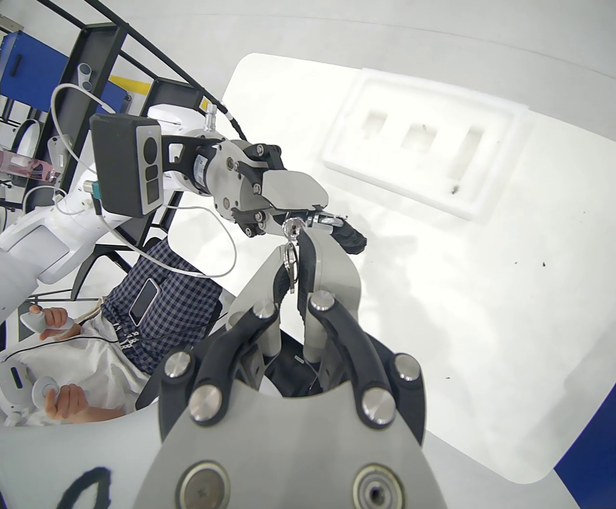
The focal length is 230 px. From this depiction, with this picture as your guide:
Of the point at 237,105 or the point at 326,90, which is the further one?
the point at 237,105

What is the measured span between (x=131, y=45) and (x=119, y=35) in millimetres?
1893

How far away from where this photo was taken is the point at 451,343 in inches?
15.85

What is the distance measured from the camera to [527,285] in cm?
36.4

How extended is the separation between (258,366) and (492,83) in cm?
136.1

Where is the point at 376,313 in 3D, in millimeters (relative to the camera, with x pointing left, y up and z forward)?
(-149, -139, 456)

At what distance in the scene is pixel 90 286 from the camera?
1.899 m

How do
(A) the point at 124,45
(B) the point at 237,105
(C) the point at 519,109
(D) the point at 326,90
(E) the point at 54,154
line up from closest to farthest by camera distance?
(C) the point at 519,109 < (D) the point at 326,90 < (B) the point at 237,105 < (E) the point at 54,154 < (A) the point at 124,45

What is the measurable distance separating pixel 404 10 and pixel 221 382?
162.2cm

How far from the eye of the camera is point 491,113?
370mm

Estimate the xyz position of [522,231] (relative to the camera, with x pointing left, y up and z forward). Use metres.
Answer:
(-0.381, 0.021, 0.371)

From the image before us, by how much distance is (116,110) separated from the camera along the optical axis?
1712 millimetres

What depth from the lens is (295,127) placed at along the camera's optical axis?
21.33 inches

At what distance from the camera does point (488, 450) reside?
0.363 meters

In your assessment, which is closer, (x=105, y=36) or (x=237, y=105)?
(x=237, y=105)

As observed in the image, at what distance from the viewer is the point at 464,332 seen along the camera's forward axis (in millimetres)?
396

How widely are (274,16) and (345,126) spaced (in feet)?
4.657
